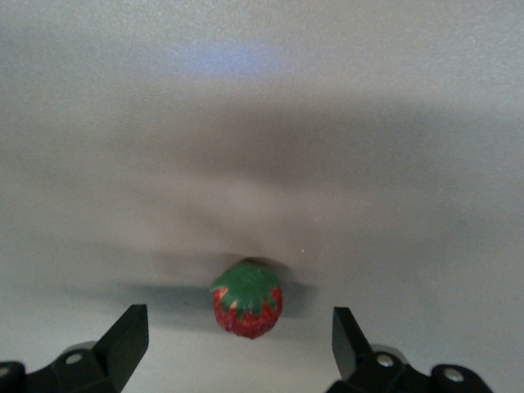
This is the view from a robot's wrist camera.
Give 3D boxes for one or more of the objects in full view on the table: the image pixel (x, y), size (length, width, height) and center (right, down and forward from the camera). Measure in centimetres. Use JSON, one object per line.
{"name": "red strawberry", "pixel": [248, 300], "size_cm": [3.0, 2.4, 2.5], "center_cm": [-0.6, 4.4, 14.1]}

